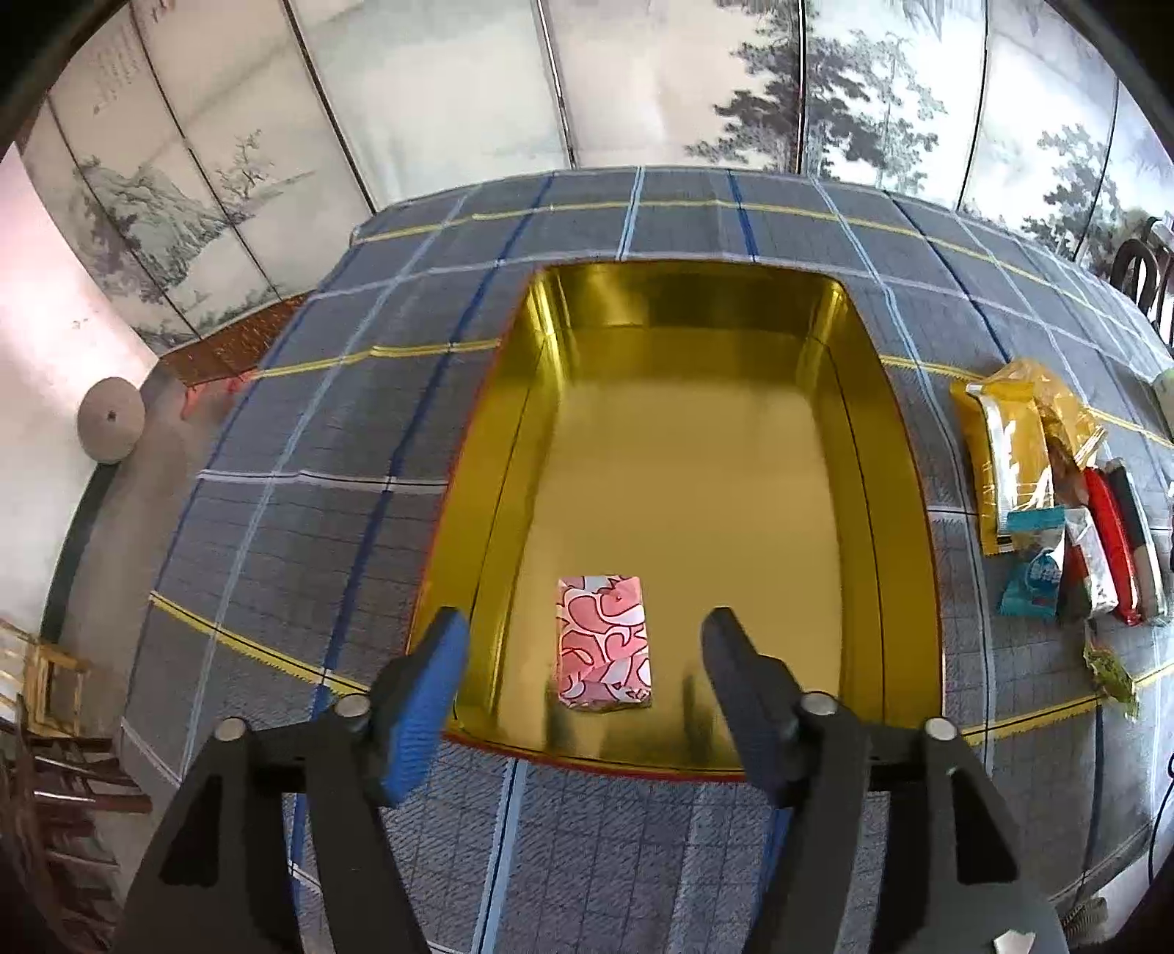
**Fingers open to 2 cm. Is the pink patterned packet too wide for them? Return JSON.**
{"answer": true}

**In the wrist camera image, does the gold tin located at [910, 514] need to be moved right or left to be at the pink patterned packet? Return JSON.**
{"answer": "left"}

